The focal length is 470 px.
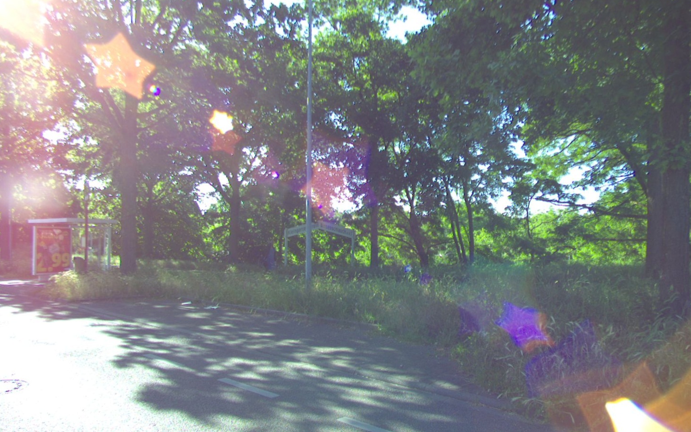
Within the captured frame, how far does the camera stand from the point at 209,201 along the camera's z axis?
110 feet

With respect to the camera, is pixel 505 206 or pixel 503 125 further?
pixel 505 206

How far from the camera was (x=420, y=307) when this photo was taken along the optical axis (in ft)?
25.5

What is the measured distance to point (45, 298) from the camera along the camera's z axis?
13731mm

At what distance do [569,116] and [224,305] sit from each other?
8289 millimetres

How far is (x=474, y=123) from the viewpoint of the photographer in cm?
478

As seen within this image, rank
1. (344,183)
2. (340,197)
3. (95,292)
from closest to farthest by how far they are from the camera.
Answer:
1. (95,292)
2. (340,197)
3. (344,183)

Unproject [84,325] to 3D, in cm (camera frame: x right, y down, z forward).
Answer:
(-511, 209, 941)

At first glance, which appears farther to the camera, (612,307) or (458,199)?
(458,199)

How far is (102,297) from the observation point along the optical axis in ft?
42.4

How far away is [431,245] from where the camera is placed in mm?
28308

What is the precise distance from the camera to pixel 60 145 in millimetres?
25706

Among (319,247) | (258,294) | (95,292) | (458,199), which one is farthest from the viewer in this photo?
(319,247)

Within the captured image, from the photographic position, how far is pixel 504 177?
23235 millimetres

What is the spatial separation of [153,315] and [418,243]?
1717 cm

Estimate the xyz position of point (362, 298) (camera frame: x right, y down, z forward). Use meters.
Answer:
(0.33, 1.51, 8.78)

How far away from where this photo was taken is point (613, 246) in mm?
24983

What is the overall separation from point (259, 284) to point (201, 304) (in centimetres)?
182

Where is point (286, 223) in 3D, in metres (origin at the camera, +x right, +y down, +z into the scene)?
(-3.32, 0.43, 26.94)

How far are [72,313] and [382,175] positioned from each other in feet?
29.3

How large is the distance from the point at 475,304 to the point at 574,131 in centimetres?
1850

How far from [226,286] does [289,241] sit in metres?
15.1

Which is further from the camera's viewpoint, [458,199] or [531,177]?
[531,177]
